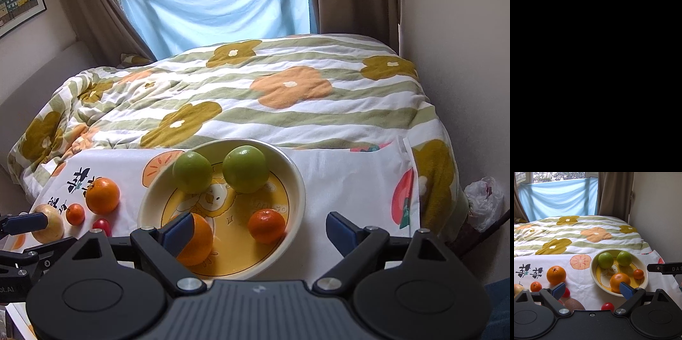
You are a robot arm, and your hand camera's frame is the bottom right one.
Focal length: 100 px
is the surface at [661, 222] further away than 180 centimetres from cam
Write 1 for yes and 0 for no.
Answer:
0
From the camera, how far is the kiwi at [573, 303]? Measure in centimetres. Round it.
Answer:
Its depth is about 20 centimetres.
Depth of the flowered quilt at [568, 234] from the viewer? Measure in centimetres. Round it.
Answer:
I'd estimate 85 centimetres.
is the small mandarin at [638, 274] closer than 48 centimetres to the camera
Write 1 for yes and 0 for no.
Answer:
1
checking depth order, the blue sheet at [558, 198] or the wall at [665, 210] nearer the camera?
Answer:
The wall is the nearer one.
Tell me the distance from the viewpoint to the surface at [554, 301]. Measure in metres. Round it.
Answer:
That's 0.07 metres.
